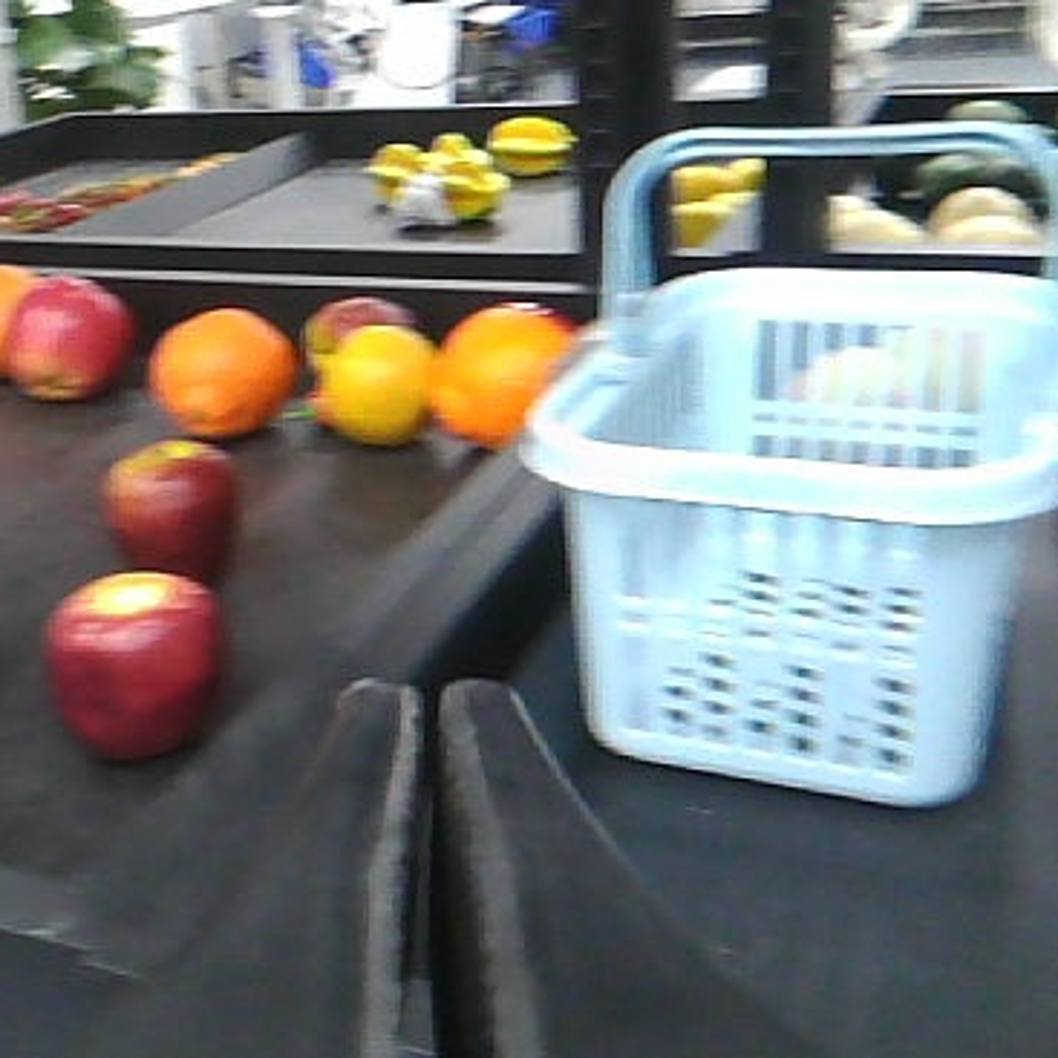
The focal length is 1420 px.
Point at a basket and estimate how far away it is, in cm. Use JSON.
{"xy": [774, 399], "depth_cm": 75.6}
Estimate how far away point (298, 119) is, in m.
2.007
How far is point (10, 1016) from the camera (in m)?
0.441
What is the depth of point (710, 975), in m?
0.075
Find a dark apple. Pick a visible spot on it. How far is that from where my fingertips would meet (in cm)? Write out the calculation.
Where the fingertips would meet: at (420, 792), depth ≈ 12.0 cm
Dark apple: at (134, 644), depth ≈ 60.7 cm
Ahead = object depth − fingertip depth = 60.7 − 12.0 = 48.7 cm
Right of the fingertips ≈ -12.1 cm
Down from the fingertips ≈ 5.8 cm
Straight-line distance = √(ahead² + right² + down²) = √(48.7² + (-12.1)² + 5.8²) = 50.5 cm
